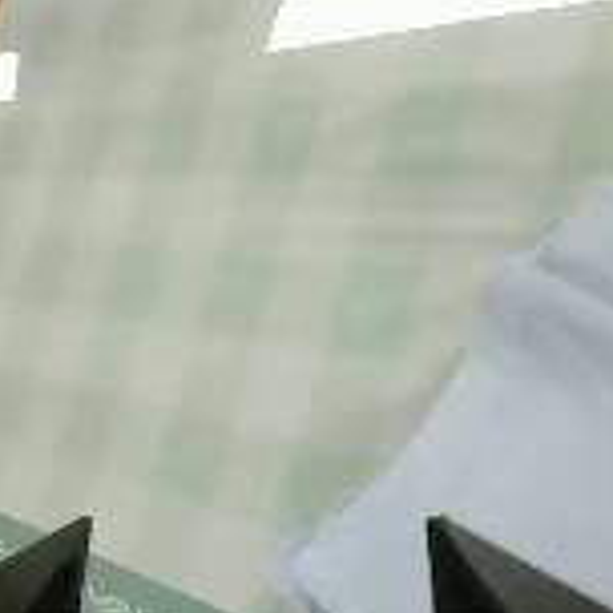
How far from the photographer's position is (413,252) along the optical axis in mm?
362

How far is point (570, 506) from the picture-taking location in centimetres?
29.2

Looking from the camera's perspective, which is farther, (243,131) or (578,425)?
(243,131)

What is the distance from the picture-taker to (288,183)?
0.42m

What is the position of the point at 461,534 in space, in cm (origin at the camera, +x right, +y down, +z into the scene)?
(3.1, 4.6, 18.5)

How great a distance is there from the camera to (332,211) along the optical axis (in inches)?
15.53

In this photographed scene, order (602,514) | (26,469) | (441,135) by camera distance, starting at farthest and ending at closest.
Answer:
1. (26,469)
2. (441,135)
3. (602,514)

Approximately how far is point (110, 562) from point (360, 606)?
137 mm

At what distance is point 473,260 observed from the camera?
1.124 ft

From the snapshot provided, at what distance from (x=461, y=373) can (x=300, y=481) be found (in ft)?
0.26

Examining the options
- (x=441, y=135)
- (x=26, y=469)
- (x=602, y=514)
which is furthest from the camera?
(x=26, y=469)

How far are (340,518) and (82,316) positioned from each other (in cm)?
20.6

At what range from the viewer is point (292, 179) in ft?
1.36

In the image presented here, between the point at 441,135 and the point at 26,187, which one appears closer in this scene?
the point at 441,135

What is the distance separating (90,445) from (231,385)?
9.4 cm

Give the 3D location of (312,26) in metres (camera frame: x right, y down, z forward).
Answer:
(0.002, -0.129, 0.437)

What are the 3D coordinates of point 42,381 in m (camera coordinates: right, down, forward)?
(-0.143, 0.040, 0.492)

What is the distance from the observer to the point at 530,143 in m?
0.34

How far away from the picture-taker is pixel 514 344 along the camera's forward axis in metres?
0.32

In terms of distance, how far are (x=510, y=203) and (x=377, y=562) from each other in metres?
0.14

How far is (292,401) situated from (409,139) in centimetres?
11.6

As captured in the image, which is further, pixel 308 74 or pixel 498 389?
pixel 308 74

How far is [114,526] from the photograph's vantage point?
0.42 m
